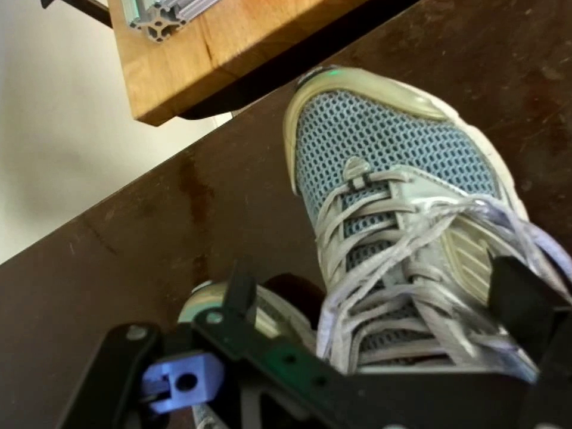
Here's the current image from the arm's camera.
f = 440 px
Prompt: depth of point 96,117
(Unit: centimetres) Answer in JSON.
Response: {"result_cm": 88.3}

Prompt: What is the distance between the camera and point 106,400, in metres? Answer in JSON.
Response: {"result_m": 0.086}

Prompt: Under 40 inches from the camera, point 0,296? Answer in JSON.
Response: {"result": true}

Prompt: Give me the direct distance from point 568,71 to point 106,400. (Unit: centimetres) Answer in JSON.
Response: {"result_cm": 25.8}

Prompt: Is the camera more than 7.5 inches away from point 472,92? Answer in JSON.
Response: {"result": true}

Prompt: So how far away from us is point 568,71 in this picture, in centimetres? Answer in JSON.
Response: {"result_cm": 22.8}

